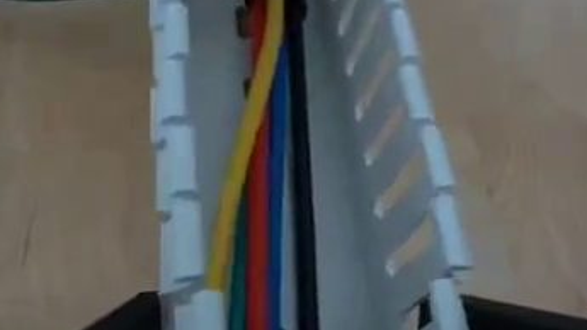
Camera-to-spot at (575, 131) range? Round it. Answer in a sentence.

From the viewpoint of this photo, the spot at (575, 131) is 17 centimeters away.

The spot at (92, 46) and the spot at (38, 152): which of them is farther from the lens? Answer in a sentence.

Of the spot at (92, 46) and the spot at (38, 152), the one with the larger depth is the spot at (92, 46).

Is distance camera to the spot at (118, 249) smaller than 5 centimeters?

No.

